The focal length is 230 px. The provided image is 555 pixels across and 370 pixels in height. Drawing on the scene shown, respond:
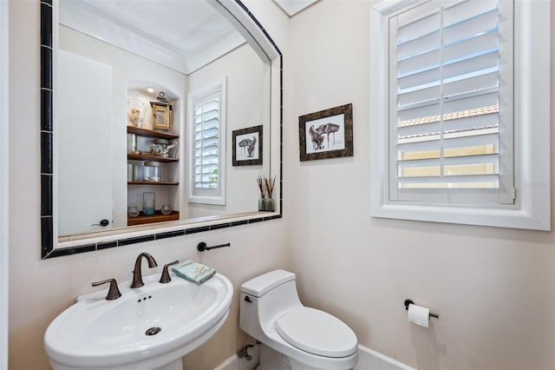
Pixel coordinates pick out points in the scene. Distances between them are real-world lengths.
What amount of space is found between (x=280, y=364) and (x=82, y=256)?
4.30ft

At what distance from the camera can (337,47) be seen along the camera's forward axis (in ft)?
5.36

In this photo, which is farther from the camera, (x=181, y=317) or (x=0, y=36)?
(x=181, y=317)

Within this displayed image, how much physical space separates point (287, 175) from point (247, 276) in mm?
821

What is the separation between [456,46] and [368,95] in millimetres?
466

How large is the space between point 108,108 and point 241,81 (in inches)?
40.6

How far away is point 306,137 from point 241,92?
2.35 ft

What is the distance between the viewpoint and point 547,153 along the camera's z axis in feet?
3.26

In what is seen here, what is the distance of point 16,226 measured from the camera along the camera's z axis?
2.58 ft

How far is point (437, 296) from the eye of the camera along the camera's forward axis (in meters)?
1.27

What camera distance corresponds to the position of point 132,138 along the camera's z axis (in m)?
1.49

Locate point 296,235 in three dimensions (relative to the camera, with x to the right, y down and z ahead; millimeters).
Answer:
(150, 409, 1887)

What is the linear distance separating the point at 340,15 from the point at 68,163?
187 cm

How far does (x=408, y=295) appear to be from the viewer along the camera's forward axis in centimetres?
136

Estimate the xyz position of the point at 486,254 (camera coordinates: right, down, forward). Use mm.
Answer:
(1018, 336, 1142)

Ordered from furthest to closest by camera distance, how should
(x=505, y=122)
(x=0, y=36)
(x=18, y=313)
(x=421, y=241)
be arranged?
(x=421, y=241) > (x=505, y=122) > (x=18, y=313) > (x=0, y=36)

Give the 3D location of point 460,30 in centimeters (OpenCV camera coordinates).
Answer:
(94, -79, 120)

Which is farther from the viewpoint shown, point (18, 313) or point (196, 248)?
point (196, 248)

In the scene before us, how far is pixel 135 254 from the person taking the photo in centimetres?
105

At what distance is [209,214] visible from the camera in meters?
1.66

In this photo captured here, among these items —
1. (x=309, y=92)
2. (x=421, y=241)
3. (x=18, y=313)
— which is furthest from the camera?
(x=309, y=92)

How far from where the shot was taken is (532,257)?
1.04 meters

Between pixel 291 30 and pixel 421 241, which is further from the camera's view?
pixel 291 30
